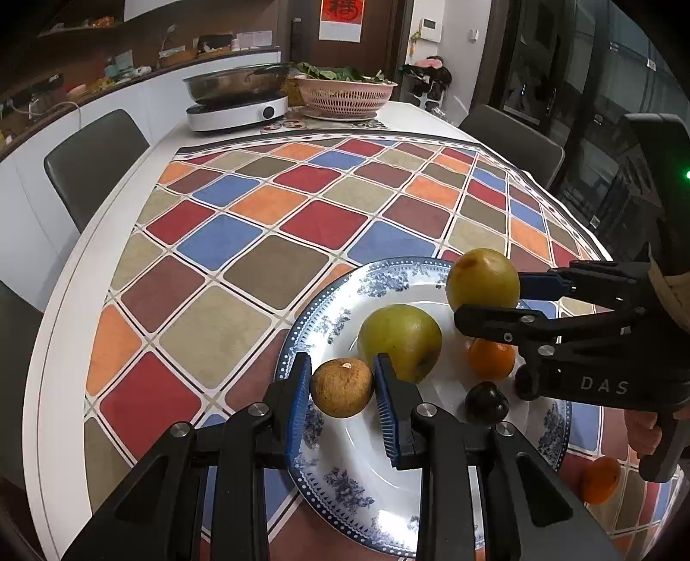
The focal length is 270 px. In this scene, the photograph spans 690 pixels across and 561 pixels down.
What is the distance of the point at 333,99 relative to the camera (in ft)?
1.484

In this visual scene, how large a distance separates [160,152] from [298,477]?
0.621 metres

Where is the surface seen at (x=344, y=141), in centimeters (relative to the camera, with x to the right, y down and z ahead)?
(0.4, -27.8, 42.9)

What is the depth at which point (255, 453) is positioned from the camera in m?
0.061

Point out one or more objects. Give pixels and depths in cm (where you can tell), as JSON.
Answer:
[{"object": "checked cloth", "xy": [268, 207], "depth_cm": 27.3}, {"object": "small brown russet fruit", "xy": [342, 387], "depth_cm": 10.4}, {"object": "blue-and-white plate", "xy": [302, 345]}]

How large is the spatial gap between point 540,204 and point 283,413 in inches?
21.17

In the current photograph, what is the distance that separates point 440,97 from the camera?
1505 millimetres

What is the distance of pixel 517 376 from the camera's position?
15.4cm

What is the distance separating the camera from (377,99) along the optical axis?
1.535 feet

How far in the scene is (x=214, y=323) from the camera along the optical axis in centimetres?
17.9

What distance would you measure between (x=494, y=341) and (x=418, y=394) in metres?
0.059

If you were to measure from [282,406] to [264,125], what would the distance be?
0.609m

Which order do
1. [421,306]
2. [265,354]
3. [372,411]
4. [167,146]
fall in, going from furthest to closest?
[167,146]
[421,306]
[265,354]
[372,411]

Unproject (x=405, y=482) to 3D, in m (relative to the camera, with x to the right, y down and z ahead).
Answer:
(0.035, 0.106, 0.118)

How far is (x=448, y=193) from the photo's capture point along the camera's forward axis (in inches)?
13.02

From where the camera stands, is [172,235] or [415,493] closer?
[415,493]

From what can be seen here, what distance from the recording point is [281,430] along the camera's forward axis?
7.2 cm

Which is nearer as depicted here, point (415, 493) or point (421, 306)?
point (415, 493)
